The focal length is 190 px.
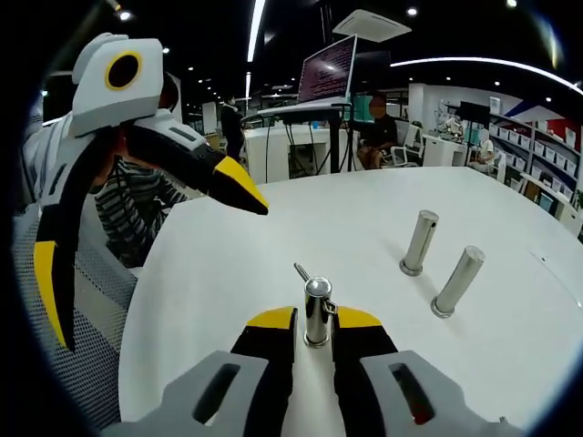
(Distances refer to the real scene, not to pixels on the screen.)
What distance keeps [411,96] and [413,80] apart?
0.575 meters

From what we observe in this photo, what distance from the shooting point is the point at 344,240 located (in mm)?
226

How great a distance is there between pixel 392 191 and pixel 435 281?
0.238 meters

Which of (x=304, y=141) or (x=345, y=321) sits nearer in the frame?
(x=345, y=321)

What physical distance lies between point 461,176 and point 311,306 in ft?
2.338

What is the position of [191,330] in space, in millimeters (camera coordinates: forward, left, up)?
(123, 93, -89)

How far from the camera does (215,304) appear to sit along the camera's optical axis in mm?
149

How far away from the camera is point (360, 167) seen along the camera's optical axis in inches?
82.76

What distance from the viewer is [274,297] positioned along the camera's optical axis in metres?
0.158

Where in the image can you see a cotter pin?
[304, 270]

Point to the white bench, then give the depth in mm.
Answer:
(228, 245), 226 mm

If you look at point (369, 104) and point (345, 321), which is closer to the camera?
point (345, 321)

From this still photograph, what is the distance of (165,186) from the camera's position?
62.9 centimetres

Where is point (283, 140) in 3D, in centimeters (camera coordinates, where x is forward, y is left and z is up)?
(167.7, 18.3, 76.5)

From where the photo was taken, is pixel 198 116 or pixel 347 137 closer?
pixel 347 137

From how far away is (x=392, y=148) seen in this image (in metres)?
1.883

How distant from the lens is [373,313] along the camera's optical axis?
0.451ft

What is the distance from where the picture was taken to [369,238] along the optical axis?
22.5 centimetres

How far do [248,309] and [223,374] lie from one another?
0.107m
